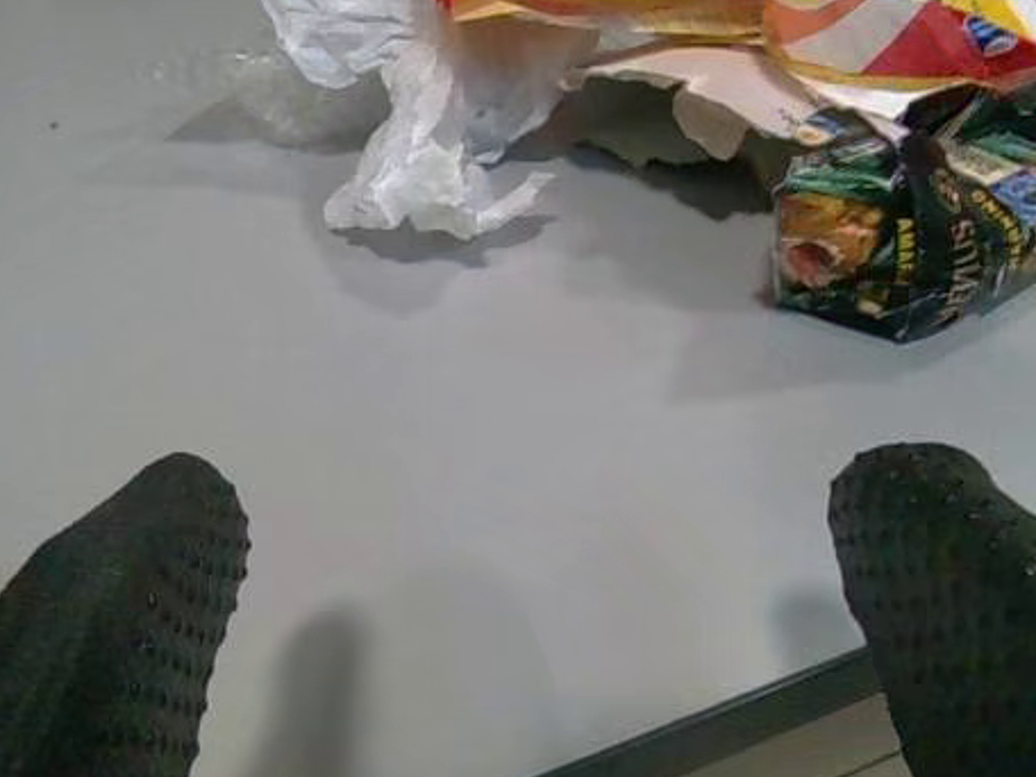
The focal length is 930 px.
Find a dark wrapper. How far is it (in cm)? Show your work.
Location: (905, 235)
Edges: (931, 99), (990, 304)
Span in pixels = √((990 - 931)² + (304 - 99)²) = 213 px
True span ≈ 4.4 cm
Distance from the camera = focal length × true span / span in pixels = 930 × 4.4 / 213 = 19.2 cm
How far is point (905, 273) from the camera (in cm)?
18.3
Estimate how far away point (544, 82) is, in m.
0.239
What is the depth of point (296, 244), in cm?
24.3
